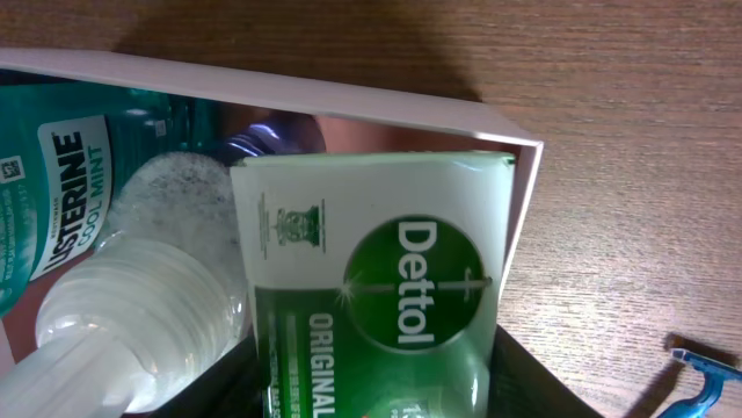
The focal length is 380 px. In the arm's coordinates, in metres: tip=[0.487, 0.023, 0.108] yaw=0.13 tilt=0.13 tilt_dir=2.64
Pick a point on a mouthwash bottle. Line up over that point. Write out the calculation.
Mouthwash bottle: pixel (84, 129)
Where the gripper would land: (366, 345)
Gap right in the picture ≈ -0.099 m
Gap up in the picture ≈ 0.047 m
Picture right, in the arm's axes = (cos(yaw), sin(yaw)) = (cos(0.13), sin(0.13)) = (0.992, 0.130)
Picture up, in the arm's axes = (-sin(yaw), cos(yaw)) = (-0.130, 0.992)
Move = gap right * picture right + gap up * picture up = -0.099 * (0.992, 0.130) + 0.047 * (-0.130, 0.992) = (-0.104, 0.034) m
Target = tip + move = (0.487, 0.023) + (-0.104, 0.034) = (0.383, 0.057) m
Distance to move = sqrt((-0.104)^2 + 0.034^2) = 0.109 m
Lined up to begin with (within 0.02 m)? 0.109 >= 0.02, so no
